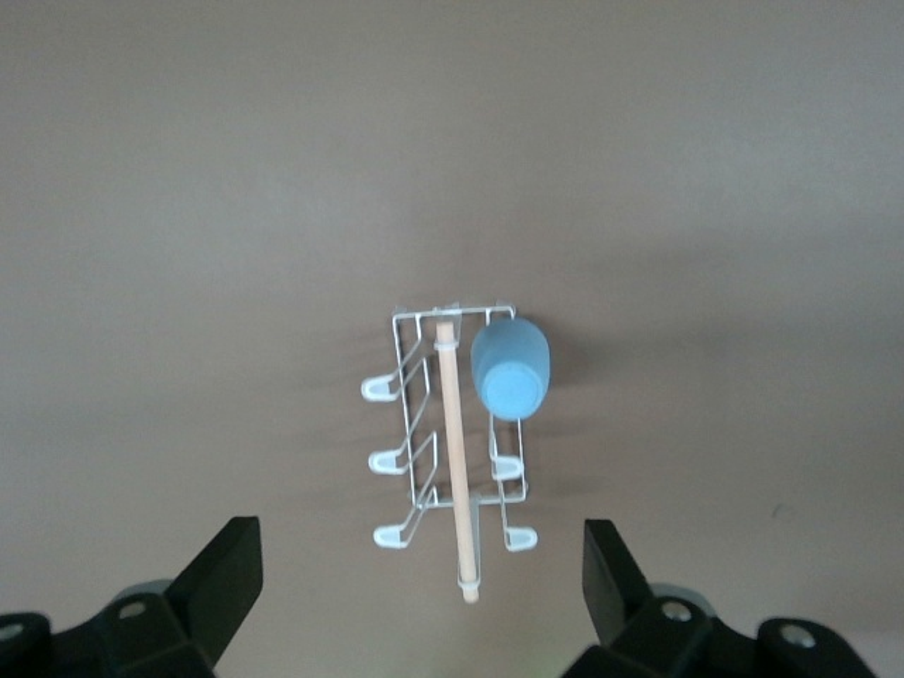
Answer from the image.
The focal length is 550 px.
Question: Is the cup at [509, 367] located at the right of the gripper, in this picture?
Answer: yes

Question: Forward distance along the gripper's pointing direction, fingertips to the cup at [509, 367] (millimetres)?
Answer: 294 millimetres

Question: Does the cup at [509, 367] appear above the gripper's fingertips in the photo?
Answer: yes

